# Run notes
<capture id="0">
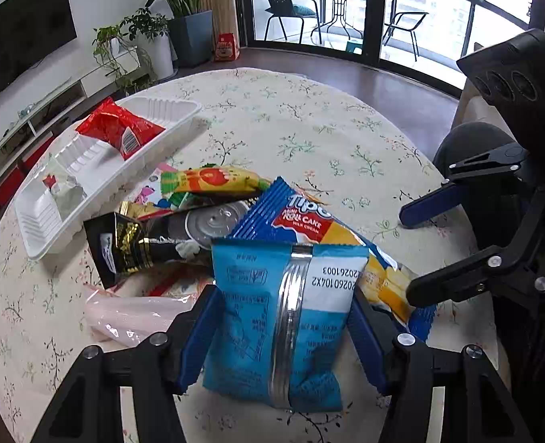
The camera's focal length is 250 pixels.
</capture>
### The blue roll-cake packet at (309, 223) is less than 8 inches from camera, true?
Yes.

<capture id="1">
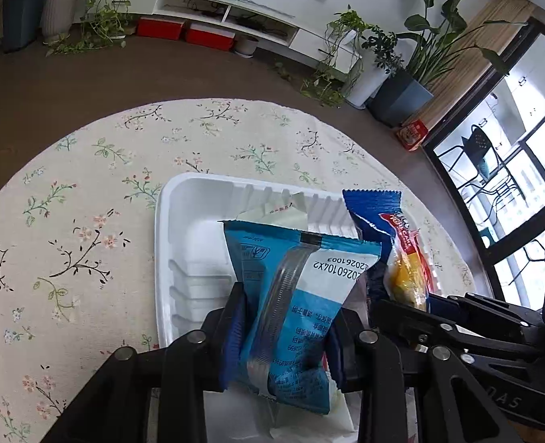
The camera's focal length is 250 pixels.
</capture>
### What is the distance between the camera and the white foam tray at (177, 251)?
Approximately 6 inches.

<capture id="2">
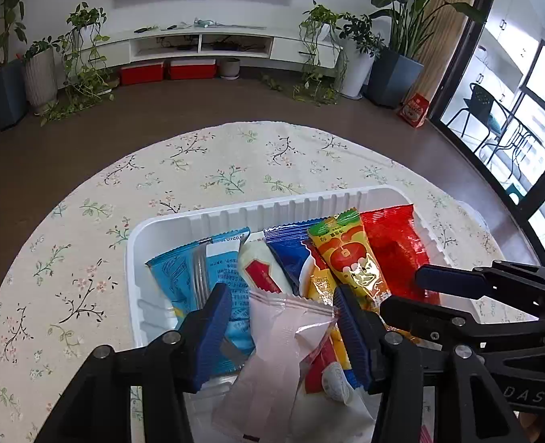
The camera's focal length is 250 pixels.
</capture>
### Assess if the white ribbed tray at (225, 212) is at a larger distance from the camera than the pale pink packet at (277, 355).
Yes.

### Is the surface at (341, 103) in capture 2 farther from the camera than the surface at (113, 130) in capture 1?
Yes.

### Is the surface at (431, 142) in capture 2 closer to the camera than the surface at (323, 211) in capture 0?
No.

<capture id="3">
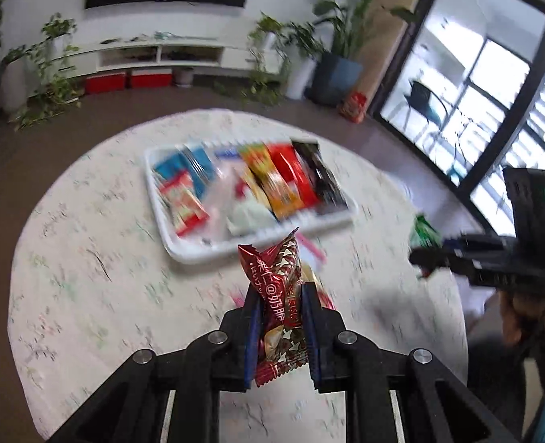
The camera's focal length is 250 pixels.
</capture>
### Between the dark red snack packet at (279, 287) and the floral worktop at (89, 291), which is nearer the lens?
The dark red snack packet.

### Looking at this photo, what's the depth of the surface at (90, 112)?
Approximately 49 inches.

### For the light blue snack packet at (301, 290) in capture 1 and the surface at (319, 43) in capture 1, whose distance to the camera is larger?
The surface at (319, 43) in capture 1.

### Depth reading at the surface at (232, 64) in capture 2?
Approximately 63 inches.

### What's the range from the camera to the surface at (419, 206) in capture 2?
Approximately 12 inches.

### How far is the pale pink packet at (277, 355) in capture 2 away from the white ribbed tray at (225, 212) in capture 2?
Approximately 5 inches.

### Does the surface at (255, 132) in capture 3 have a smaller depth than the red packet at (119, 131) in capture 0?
No.

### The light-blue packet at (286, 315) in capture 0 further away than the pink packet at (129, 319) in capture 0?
No.

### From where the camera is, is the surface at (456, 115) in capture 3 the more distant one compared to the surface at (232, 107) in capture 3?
Yes.

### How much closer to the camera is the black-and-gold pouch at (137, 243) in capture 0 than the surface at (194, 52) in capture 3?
61 inches.

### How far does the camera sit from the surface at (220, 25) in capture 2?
Approximately 56 inches.

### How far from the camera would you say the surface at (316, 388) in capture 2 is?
Approximately 4 inches.

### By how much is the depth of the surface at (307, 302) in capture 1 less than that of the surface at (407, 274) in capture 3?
10 inches.

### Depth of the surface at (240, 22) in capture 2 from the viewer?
Approximately 59 inches.

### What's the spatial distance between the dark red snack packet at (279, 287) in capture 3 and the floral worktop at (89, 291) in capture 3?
Approximately 9 inches.

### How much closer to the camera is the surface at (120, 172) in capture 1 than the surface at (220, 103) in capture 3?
59 inches.

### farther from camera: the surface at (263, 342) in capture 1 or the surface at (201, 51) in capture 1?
The surface at (201, 51) in capture 1.

